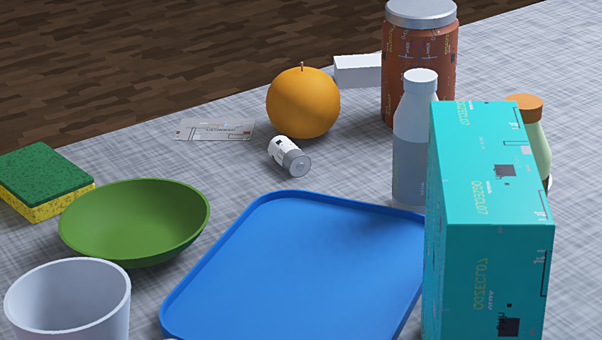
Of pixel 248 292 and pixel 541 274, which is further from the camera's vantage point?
pixel 248 292

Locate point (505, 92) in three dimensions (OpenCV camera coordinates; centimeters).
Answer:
(24.5, -9.3, 113.6)

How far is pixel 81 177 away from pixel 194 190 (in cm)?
12.5

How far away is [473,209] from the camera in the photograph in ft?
1.774

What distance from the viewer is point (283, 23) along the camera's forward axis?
359.8 cm

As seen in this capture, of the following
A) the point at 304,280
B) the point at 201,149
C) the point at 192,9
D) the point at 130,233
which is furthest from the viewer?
the point at 192,9

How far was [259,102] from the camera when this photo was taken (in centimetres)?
113.3

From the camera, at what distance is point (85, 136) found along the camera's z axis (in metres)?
2.844

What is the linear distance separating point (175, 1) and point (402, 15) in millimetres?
2971

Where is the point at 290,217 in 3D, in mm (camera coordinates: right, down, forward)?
(-10, 46, 904)

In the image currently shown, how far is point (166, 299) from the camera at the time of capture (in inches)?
30.94

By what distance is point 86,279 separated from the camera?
0.721 meters

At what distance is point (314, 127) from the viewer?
1.013m

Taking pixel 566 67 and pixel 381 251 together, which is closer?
pixel 381 251

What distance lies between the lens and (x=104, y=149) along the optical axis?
40.97 inches

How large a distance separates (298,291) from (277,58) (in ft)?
8.388

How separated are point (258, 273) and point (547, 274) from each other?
13.38 inches

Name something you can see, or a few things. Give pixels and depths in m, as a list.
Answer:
- sponge (40, 182): 0.933 m
- card (215, 129): 1.072 m
